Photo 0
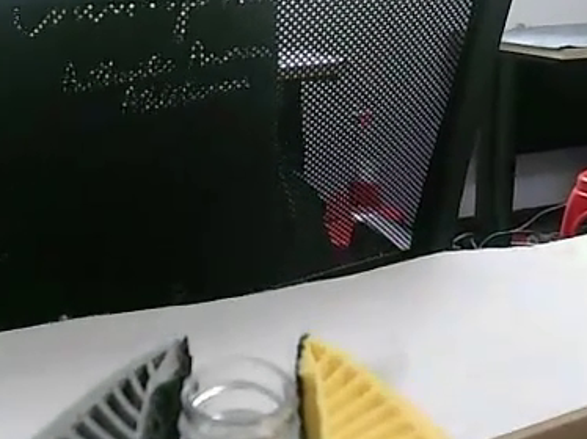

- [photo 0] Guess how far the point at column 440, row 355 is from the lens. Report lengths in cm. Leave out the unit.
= 32.8
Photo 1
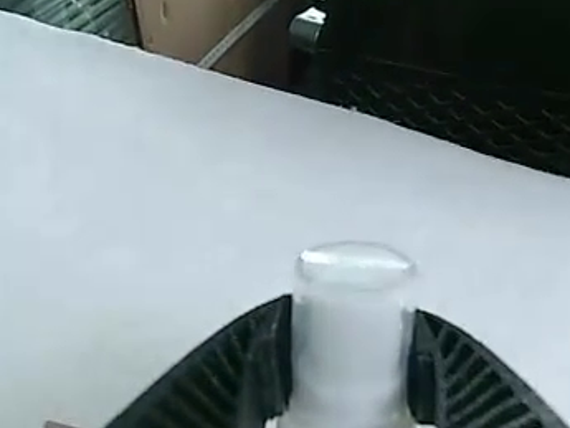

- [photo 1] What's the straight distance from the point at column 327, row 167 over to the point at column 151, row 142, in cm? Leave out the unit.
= 9.0
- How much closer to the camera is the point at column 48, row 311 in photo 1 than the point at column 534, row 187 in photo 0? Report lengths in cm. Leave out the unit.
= 194.3
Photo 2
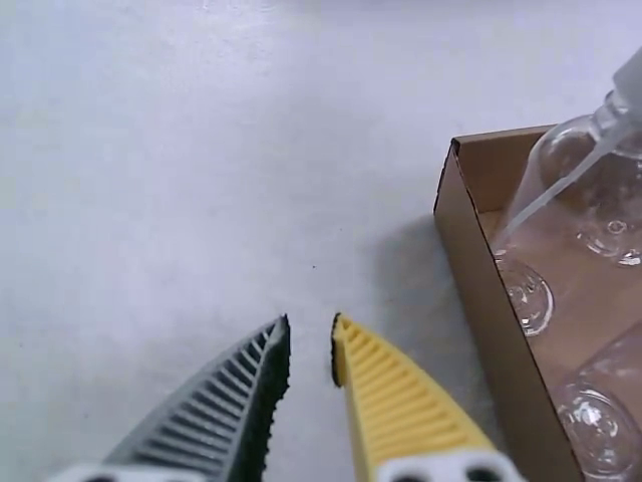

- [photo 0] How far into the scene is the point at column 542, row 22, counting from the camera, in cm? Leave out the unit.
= 221.4
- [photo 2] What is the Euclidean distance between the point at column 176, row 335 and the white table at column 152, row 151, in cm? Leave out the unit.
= 11.5
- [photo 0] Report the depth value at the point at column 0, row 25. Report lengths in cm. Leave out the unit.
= 39.8
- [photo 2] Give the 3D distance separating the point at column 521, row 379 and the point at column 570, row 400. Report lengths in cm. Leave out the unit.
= 4.3
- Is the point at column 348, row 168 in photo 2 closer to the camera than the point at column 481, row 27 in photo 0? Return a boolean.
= true
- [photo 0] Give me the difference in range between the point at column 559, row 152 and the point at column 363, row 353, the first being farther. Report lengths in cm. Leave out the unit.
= 187.7
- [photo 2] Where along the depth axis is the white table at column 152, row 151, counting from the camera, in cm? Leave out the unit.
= 25.8
